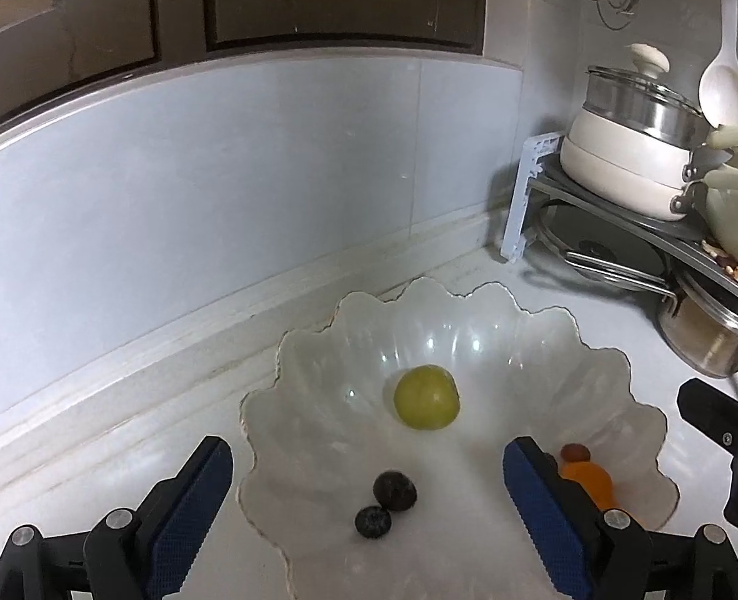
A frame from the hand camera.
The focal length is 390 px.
What is the depth value of the green fruit near (427,398)? Reply in plain English. -> About 252 millimeters.
Camera-to-corner rack near (622,206) range? Reply in plain English. -> Maybe 335 millimeters.
Looking at this photo, what's the depth of the dark berry near (395,490)? Reply in plain English. -> 211 millimeters.
What depth would a depth sensor at the camera report for the blueberry near (372,522)? Reply in plain English. -> Looks like 203 millimeters.
Distance from the green fruit near (427,398) to the blueberry near (372,522)? Reply in plain English. -> Around 91 millimeters.
What's the distance to the brown nut near (573,451) from the camera position? Reply in plain English. -> Its depth is about 235 millimeters.
